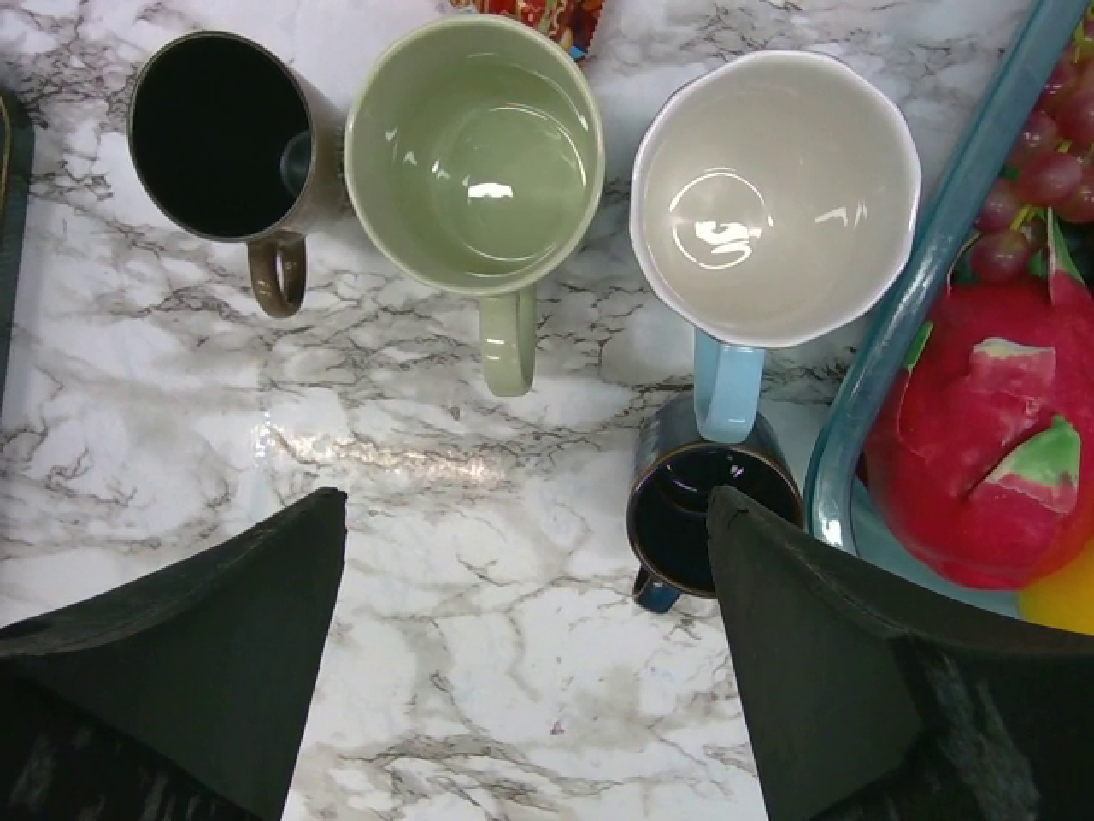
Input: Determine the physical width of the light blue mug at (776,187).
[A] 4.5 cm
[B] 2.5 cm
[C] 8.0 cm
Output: [C] 8.0 cm
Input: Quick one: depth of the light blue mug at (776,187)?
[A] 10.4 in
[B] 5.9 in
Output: [A] 10.4 in
